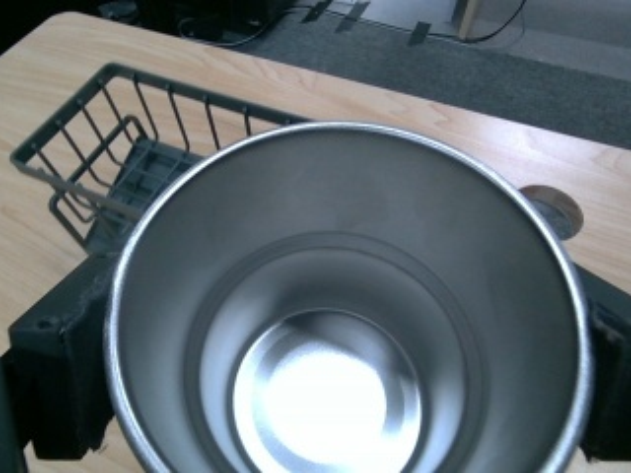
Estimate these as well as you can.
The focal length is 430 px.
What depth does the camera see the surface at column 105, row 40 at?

453 millimetres

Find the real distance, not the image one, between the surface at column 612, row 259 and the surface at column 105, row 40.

512 millimetres

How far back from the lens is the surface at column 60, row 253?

309 millimetres

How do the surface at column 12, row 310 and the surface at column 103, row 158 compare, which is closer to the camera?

the surface at column 12, row 310

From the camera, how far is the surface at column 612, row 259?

302 millimetres

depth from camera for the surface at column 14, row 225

323 millimetres

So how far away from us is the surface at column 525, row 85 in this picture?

1392 millimetres

